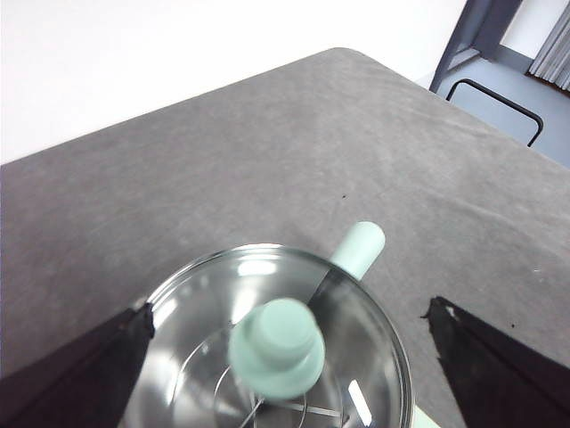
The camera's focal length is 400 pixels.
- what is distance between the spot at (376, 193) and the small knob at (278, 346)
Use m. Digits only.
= 0.394
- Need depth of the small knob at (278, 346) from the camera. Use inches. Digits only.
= 7.4
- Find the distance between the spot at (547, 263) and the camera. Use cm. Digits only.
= 51.9
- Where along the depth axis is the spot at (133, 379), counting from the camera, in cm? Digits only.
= 11.0
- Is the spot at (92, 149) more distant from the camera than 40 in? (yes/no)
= no
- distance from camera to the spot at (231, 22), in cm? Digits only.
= 59.8
